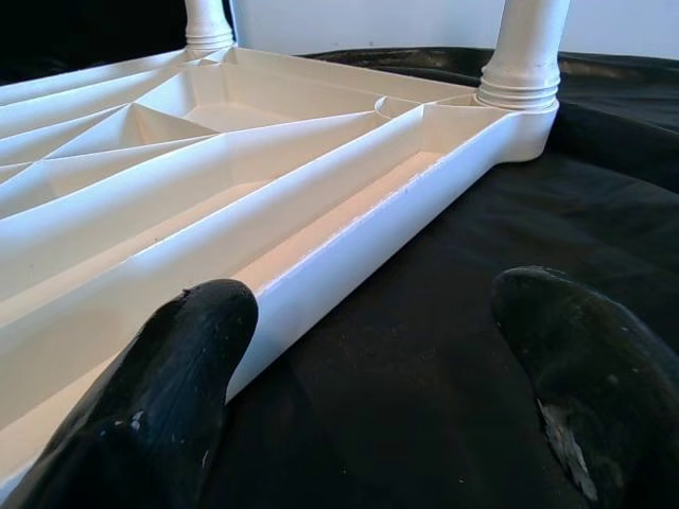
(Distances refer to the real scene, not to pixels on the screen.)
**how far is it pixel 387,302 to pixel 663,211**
15.9 cm

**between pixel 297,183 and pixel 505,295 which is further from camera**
Pixel 297,183

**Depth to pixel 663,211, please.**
21.8 cm

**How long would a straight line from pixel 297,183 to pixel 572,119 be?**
18.3 cm

